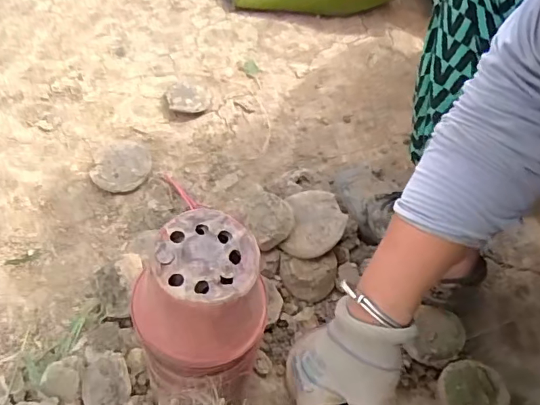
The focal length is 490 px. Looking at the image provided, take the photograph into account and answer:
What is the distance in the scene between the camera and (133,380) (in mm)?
505

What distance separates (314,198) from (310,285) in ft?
0.358

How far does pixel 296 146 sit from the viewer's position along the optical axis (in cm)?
76.3

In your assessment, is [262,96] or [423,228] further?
[262,96]

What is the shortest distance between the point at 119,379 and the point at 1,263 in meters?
0.251

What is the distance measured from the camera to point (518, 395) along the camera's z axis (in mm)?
545

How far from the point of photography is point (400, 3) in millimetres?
1027

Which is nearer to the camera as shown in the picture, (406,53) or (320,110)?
(320,110)

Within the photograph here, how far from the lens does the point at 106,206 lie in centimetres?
67.6

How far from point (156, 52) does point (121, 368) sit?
62.1 cm

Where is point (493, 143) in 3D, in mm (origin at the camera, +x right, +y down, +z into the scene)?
(152, -40, 331)

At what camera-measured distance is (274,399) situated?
530 millimetres

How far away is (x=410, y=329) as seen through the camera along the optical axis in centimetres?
35.9

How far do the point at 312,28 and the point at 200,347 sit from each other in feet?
2.656

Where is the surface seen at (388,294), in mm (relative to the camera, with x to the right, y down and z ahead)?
(87, 67, 357)

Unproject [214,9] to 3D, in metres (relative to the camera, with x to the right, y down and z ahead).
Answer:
(-0.115, -0.399, 1.010)

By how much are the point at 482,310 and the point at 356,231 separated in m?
0.184

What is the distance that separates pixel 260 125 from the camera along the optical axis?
2.615 feet

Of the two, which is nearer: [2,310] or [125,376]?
[125,376]

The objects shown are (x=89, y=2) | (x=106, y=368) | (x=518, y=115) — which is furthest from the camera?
(x=89, y=2)

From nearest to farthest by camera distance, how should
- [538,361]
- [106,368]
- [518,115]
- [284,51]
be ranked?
[518,115] → [106,368] → [538,361] → [284,51]

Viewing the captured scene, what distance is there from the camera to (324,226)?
595mm

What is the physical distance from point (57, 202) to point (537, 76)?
60.0 centimetres
